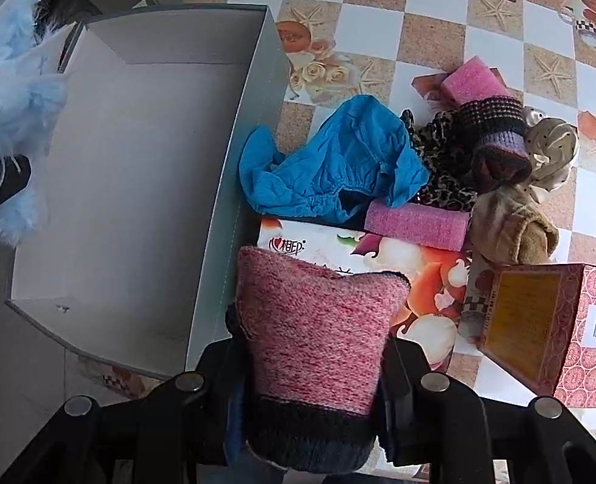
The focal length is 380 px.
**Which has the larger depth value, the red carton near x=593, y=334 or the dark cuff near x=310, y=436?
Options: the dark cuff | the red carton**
the red carton

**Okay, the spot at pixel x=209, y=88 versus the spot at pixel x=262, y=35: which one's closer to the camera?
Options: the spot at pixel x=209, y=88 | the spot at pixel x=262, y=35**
the spot at pixel x=262, y=35

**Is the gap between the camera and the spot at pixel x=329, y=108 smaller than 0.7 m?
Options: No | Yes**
Yes

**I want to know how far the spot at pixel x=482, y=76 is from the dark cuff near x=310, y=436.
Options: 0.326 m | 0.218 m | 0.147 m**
0.326 m

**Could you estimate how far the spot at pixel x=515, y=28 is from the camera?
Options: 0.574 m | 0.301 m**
0.301 m

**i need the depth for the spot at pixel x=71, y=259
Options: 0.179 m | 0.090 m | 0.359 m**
0.359 m

